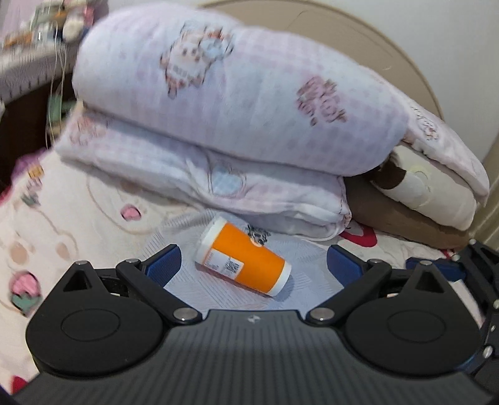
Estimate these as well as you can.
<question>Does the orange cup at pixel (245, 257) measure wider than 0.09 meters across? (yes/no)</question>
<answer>no</answer>
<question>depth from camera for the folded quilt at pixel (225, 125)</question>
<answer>0.344 meters</answer>
